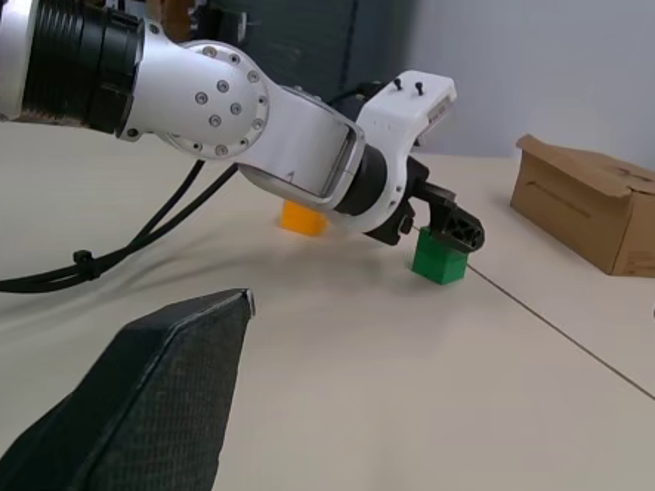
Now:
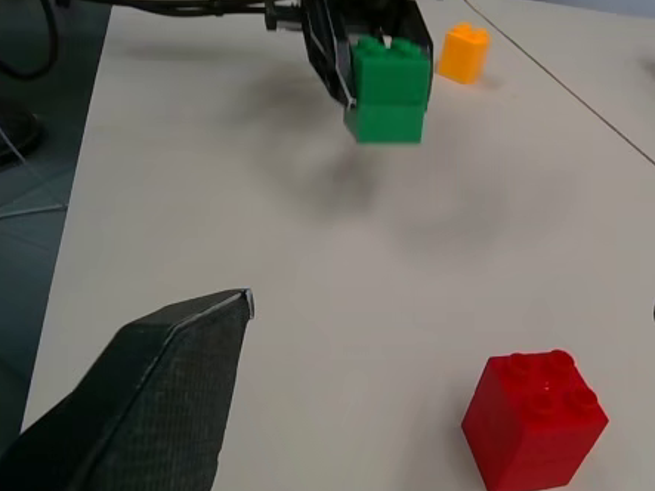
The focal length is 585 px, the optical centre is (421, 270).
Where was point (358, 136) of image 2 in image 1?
hidden
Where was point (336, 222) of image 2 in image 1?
hidden
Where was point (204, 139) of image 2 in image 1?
out of view
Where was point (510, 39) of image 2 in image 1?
hidden
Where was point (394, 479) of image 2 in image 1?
out of view
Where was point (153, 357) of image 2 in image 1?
on the gripper
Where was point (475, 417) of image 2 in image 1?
out of view
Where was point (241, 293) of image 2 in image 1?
on the gripper
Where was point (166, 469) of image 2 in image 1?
on the gripper
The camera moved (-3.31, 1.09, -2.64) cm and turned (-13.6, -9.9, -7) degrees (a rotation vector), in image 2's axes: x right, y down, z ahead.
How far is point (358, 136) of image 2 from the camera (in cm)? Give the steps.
Match in image 1: hidden, so can't triangulate
Depth by eye ≈ 25.3 cm
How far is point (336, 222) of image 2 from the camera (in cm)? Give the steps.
Match in image 1: hidden, so can't triangulate
Depth by eye ≈ 29.0 cm
